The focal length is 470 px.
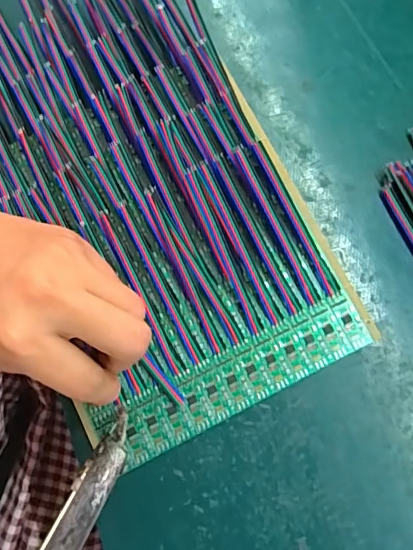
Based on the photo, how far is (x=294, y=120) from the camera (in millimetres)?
286

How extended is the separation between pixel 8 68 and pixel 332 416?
272 mm

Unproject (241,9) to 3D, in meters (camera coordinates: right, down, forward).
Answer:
(0.022, -0.173, 0.291)

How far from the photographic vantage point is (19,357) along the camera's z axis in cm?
18.4

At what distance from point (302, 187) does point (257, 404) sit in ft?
0.414

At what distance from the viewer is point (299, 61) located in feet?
0.958

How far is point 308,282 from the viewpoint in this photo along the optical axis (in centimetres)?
27.6

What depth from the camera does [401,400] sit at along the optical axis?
27.6cm

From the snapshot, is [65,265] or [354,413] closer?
[65,265]

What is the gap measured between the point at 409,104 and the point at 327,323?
0.477 ft

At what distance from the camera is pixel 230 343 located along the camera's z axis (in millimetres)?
268

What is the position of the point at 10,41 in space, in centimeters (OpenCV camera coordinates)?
(-12.2, -14.6, 26.5)

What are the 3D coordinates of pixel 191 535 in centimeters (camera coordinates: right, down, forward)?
(-1.0, 13.0, 25.7)

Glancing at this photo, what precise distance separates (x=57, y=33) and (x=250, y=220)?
16.3 centimetres

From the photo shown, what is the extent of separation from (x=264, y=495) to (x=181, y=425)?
5.5 cm

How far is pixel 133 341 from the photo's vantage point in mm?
202

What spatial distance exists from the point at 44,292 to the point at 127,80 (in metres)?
0.144

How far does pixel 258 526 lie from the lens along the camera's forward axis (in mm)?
261

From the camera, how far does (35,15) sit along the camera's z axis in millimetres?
269

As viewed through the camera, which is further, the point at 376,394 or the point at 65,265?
the point at 376,394
